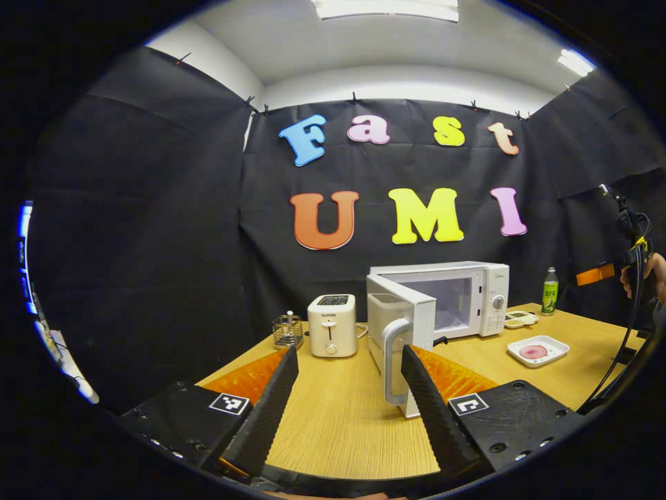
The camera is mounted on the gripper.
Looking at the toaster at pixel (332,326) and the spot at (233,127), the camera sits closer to the toaster at pixel (332,326).
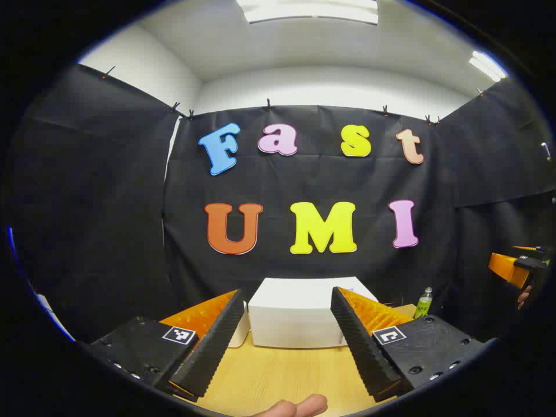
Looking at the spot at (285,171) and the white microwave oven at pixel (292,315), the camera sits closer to the white microwave oven at pixel (292,315).
